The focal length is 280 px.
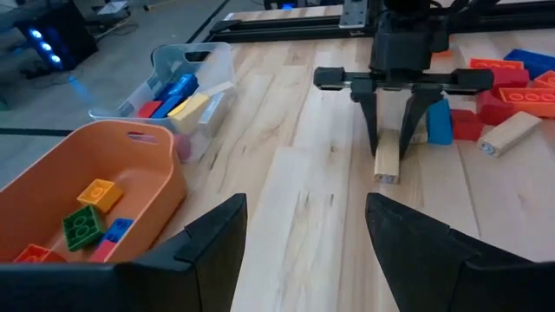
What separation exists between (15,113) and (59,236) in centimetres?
293.5

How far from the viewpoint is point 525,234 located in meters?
0.249

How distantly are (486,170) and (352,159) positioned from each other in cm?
14.3

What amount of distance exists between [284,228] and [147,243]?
140 millimetres

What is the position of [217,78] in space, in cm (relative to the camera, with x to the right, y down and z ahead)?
(-9.9, -12.6, 44.1)

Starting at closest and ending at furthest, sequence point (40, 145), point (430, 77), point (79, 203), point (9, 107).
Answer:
point (430, 77) < point (79, 203) < point (40, 145) < point (9, 107)

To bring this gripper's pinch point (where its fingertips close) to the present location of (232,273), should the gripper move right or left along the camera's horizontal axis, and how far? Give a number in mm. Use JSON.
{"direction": "left", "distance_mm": 24}

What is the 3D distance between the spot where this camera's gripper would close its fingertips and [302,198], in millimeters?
206

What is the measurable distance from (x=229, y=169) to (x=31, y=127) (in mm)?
2608

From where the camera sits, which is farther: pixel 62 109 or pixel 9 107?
pixel 9 107

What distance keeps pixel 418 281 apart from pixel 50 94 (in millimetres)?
3325

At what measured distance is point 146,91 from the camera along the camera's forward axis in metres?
0.445

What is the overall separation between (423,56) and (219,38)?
0.499 meters

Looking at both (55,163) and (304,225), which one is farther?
(55,163)

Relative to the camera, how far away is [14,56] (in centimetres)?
290.1

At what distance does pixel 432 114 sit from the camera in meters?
0.353

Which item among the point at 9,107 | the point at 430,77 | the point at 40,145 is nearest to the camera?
the point at 430,77

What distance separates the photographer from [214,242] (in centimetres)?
6.9

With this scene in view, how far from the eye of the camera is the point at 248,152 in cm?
37.9

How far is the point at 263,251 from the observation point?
0.905ft

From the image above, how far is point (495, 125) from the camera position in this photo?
1.134 ft

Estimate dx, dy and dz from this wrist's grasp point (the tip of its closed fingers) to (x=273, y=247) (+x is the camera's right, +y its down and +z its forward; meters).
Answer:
(-0.017, 0.069, 0.168)

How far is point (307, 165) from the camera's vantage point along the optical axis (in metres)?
0.346

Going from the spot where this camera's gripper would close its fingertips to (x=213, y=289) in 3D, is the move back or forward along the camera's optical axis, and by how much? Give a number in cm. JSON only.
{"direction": "back", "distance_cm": 4.0}

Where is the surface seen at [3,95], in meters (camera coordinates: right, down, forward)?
(-2.639, -0.599, 2.659)

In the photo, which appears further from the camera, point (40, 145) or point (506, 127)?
point (40, 145)

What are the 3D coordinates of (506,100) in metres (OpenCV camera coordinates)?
(0.277, -0.070, 0.340)
